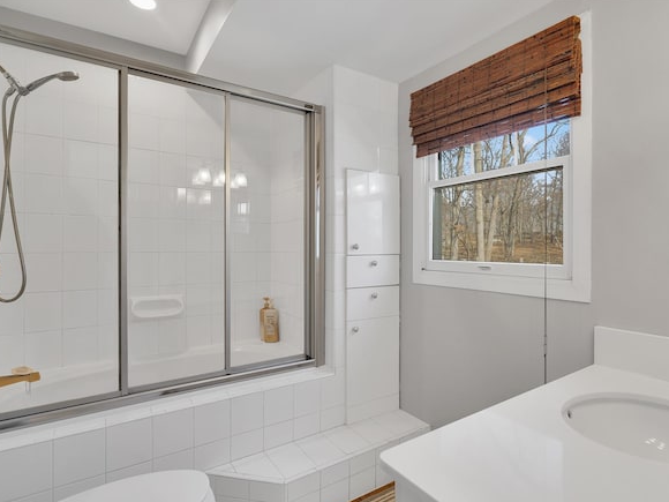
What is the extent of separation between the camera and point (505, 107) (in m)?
1.68

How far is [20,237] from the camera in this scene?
169 cm

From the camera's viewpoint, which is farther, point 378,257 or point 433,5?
point 378,257

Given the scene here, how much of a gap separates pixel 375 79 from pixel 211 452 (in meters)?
2.22

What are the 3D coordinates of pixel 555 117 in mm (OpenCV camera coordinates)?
(919, -557, 1500)

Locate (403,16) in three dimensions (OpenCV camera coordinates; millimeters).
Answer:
(313, -1073, 1636)

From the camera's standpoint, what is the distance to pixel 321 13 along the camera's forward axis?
5.20 feet

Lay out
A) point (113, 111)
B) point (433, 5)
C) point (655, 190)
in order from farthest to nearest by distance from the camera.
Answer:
point (113, 111) > point (433, 5) > point (655, 190)

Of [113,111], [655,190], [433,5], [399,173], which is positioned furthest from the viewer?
[399,173]

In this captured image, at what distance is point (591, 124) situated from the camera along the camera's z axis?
1.40 meters

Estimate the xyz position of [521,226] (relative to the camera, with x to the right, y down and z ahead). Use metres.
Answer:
(0.89, -0.11, 1.69)

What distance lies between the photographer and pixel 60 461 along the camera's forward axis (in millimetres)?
1258

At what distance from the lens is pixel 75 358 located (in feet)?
6.46

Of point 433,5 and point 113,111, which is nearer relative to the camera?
point 433,5

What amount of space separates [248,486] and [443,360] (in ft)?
3.83

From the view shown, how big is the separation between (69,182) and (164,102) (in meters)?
0.72

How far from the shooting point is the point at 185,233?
2390mm

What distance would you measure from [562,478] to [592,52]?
4.99 ft

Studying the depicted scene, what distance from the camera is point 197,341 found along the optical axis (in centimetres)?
235

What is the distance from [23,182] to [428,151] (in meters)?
2.16

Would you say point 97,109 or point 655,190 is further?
point 97,109

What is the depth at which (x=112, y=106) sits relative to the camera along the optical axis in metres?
1.81

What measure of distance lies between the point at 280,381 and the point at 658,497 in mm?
1527
